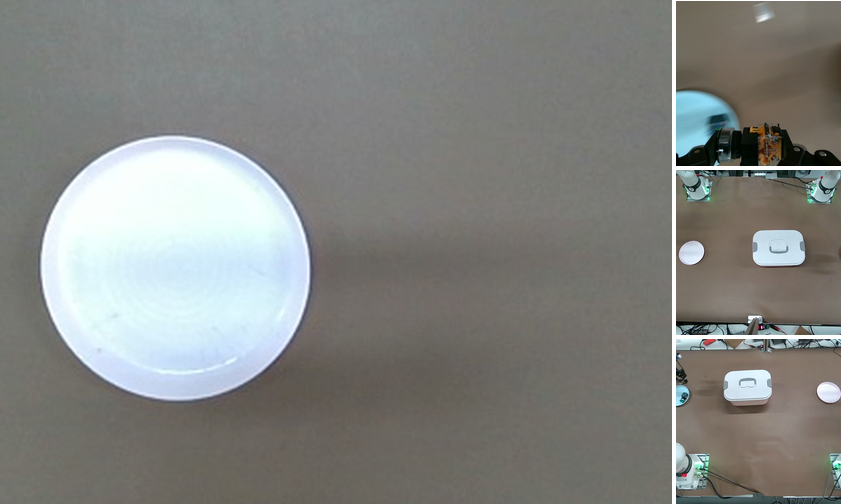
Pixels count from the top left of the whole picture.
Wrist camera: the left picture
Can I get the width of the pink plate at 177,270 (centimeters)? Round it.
19 centimetres
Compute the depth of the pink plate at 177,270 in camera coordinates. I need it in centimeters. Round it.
55 centimetres
